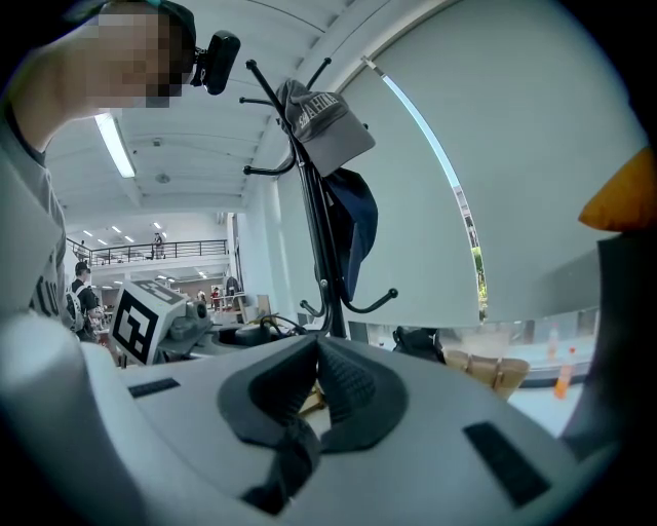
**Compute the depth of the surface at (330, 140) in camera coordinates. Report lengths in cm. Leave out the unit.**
21.9

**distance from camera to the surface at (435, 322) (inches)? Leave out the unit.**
24.8

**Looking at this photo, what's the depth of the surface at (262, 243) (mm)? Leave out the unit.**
1974

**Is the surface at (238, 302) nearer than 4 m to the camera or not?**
Yes.

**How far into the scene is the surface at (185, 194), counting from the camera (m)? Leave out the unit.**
2.058

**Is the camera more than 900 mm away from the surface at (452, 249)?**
No.

